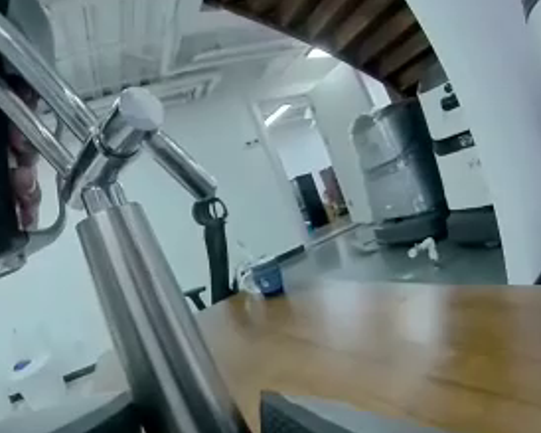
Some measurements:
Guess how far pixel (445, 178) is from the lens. 1.78m.
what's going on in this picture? a tilted view of an indoor room with shiny metal tubing up close, a brown wooden surface, white walls and a doorway in the back.
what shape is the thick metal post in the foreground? a long cylinder
